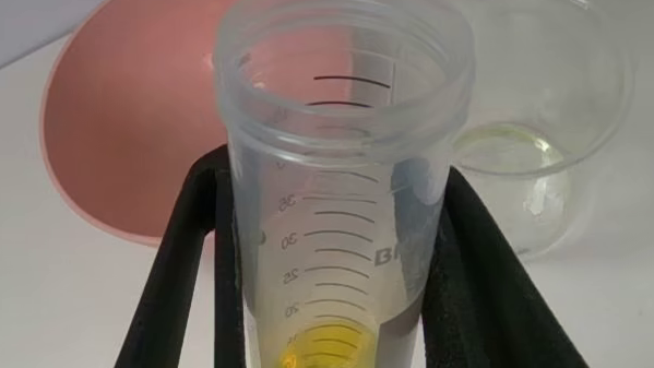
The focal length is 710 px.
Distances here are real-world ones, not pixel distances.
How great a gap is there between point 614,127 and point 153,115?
238 millimetres

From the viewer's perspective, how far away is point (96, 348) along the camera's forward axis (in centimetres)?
36.9

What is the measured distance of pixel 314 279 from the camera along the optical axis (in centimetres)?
10.4

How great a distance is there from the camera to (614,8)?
1.270 feet

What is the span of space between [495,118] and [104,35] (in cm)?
20.5

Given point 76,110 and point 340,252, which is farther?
point 76,110

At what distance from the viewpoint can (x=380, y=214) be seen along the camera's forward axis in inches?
3.81

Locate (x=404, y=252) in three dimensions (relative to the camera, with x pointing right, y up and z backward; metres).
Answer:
(0.011, -0.010, -0.102)

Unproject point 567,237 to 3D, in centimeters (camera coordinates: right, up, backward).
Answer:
(11.3, -2.6, -34.6)

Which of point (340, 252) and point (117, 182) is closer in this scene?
point (340, 252)

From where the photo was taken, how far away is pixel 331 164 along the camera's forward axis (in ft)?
0.302

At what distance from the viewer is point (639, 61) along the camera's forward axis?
0.373 metres

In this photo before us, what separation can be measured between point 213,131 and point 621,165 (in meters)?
0.209

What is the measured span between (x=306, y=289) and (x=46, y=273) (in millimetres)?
328

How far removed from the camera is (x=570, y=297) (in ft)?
1.098

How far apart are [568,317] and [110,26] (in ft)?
0.864

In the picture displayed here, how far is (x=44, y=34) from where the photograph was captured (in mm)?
437

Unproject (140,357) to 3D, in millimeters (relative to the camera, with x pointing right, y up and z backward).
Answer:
(-22, -20, -81)

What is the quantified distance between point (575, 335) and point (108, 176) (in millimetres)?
236

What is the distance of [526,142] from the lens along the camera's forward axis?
0.364 m
